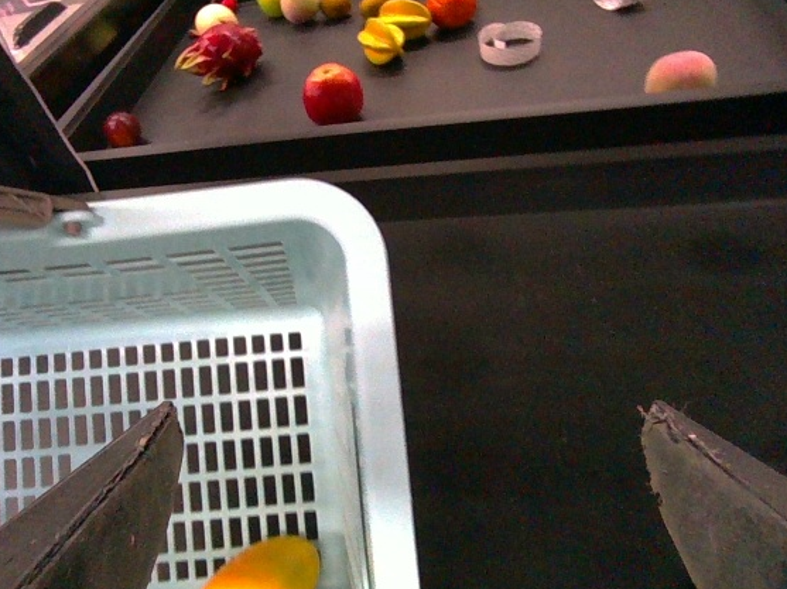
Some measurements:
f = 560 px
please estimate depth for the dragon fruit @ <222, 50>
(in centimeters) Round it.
102 centimeters

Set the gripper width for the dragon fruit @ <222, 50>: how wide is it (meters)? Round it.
0.12 meters

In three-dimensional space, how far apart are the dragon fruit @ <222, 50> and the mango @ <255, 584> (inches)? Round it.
37 inches

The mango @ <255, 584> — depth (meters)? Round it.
0.33 meters

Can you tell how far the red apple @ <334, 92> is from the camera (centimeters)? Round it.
86 centimeters

